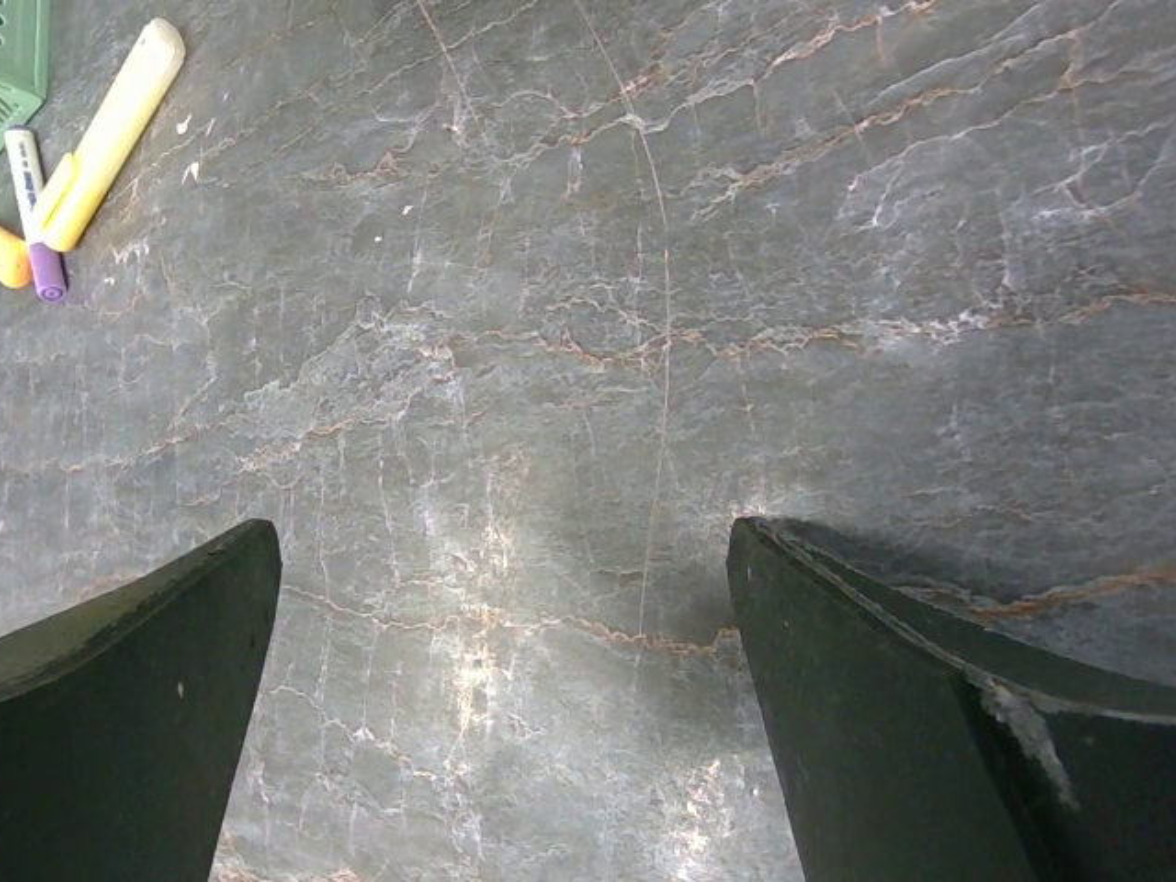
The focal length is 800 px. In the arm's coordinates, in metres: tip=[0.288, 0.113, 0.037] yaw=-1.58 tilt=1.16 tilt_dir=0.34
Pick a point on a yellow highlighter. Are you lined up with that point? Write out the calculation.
Yellow highlighter: pixel (85, 173)
Going straight down, the gripper lands at: (598, 537)
Gap right in the image ≈ -0.254 m
Gap up in the image ≈ 0.163 m
Image right, in the arm's axes = (cos(yaw), sin(yaw)) = (cos(-1.58), sin(-1.58)) = (-0.009, -1.000)
Image up, in the arm's axes = (-sin(yaw), cos(yaw)) = (1.000, -0.009)
Move = gap right * image right + gap up * image up = -0.254 * (-0.009, -1.000) + 0.163 * (1.000, -0.009) = (0.165, 0.253) m
Goal = tip + move = (0.288, 0.113) + (0.165, 0.253) = (0.453, 0.366) m
Length of the move = sqrt(0.165^2 + 0.253^2) = 0.302 m
Lined up (within 0.02 m)? 0.302 >= 0.02, so no
